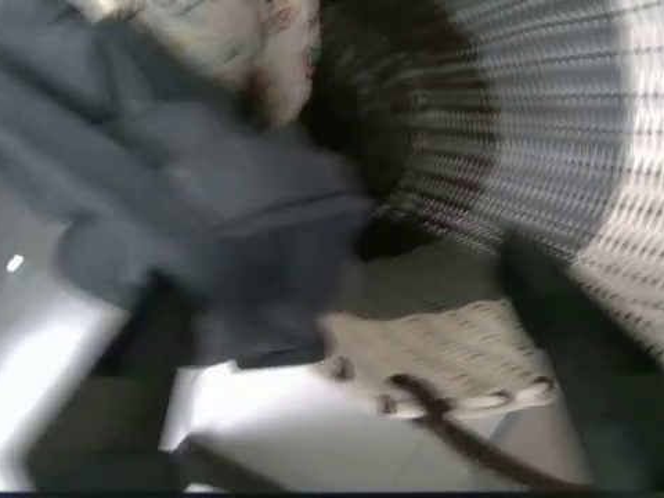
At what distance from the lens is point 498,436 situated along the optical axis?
0.91m

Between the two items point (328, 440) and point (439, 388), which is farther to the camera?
point (328, 440)

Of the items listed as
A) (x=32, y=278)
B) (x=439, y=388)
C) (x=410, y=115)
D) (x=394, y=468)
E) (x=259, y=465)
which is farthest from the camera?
(x=394, y=468)

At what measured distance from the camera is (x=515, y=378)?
0.25 meters

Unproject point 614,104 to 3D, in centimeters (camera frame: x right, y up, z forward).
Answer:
(27.3, 14.0, 43.4)

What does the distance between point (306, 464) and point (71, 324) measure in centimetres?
44.0

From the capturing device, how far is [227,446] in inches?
26.84

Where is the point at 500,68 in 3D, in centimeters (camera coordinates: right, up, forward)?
(18.8, 20.3, 50.3)

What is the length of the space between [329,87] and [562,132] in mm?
297

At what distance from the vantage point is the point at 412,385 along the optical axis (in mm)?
224

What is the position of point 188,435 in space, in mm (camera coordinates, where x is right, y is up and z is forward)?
(-213, -276, 653)

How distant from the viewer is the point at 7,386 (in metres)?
0.56

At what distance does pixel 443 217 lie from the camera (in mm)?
600

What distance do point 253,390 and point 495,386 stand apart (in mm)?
515

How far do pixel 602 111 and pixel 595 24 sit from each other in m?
0.09

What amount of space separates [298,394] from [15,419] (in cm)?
39.2

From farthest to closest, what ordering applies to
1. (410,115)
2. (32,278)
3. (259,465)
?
(259,465)
(410,115)
(32,278)

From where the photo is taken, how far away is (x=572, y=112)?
1.546 feet

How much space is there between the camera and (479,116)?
56.6 cm

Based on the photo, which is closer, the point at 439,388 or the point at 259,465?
the point at 439,388

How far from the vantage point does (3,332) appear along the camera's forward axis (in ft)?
1.76

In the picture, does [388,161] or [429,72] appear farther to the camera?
[388,161]

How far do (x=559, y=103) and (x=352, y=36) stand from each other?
0.848ft
